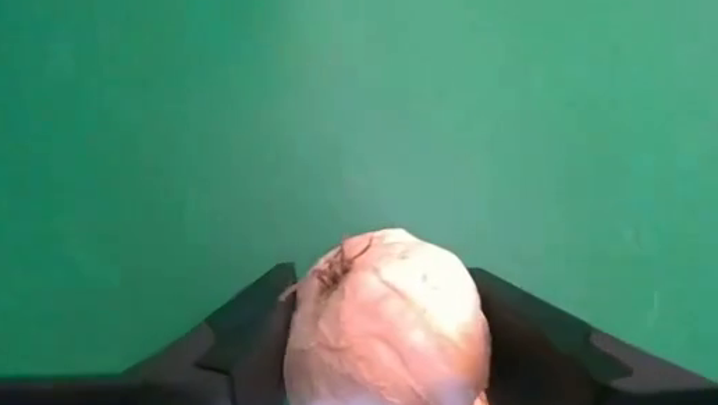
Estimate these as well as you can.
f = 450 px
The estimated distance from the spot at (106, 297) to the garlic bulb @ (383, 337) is 9.7 centimeters.
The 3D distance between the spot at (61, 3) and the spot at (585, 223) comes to 19.0 centimeters.
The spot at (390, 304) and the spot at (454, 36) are 10.5 centimeters apart.
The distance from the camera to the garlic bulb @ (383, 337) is 8.2 centimeters.
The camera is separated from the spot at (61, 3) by 15.4 centimeters.
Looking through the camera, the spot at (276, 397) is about 8.2 centimeters away.
